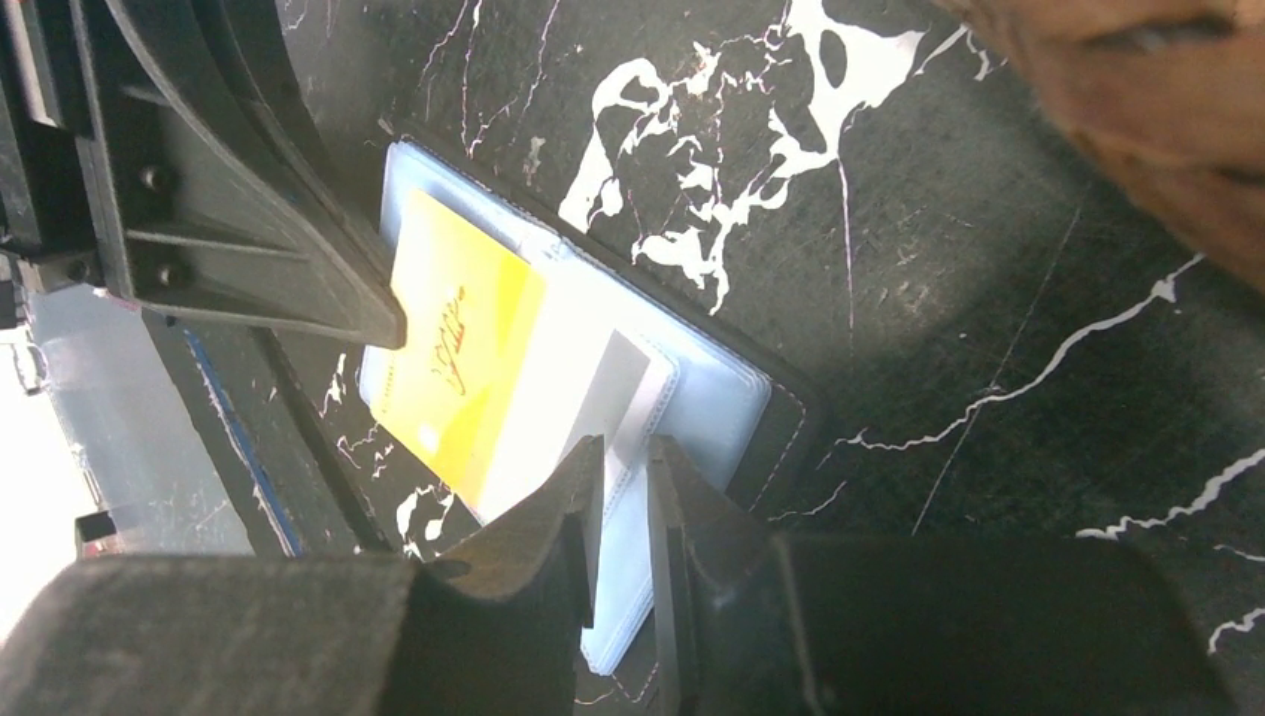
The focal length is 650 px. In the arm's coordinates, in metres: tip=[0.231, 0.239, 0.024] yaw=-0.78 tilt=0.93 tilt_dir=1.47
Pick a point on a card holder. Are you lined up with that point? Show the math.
Card holder: pixel (707, 400)
Spot straight below the gripper: (636, 442)
Gap right in the image ≈ 0.018 m
Gap up in the image ≈ 0.013 m
Image right, in the arm's axes = (cos(yaw), sin(yaw)) = (cos(-0.78), sin(-0.78)) = (0.711, -0.703)
Image up, in the arm's axes = (-sin(yaw), cos(yaw)) = (0.703, 0.711)
Move = gap right × image right + gap up × image up = 0.018 × (0.711, -0.703) + 0.013 × (0.703, 0.711) = (0.022, -0.003) m
New position = tip + move = (0.231, 0.239) + (0.022, -0.003) = (0.253, 0.236) m
Distance to move = √(0.022² + (-0.003)²) = 0.022 m
Lined up (within 0.02 m)? 0.022 ≥ 0.02, so no
